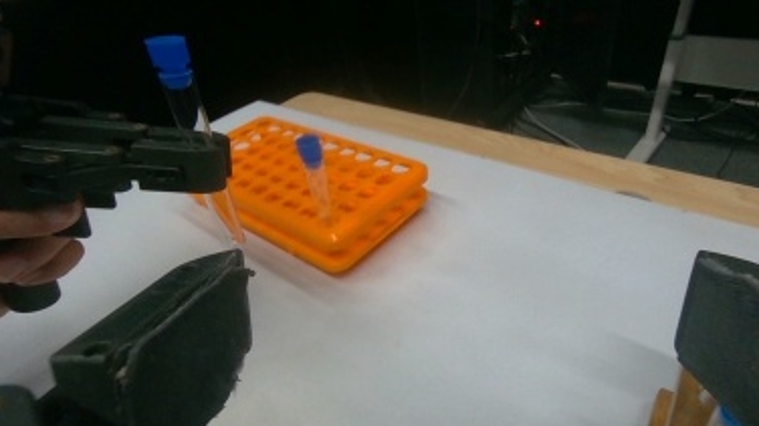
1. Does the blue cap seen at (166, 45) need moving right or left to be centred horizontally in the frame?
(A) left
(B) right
B
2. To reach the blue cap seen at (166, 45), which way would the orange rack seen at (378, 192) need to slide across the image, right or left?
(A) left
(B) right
A
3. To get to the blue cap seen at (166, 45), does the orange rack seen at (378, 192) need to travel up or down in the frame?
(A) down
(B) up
B
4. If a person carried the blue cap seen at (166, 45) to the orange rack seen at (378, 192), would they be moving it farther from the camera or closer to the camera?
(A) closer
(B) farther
B
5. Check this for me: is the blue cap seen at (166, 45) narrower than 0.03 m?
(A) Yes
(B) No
A
